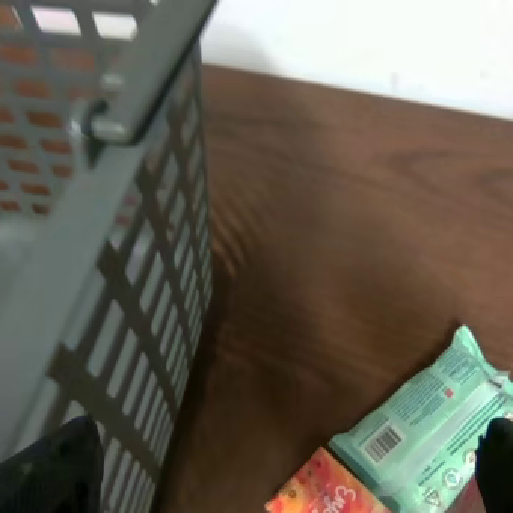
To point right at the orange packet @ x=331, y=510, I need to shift 1.0 in right and 7.8 in down.
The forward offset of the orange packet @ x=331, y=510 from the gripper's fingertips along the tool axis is 5.4 in.
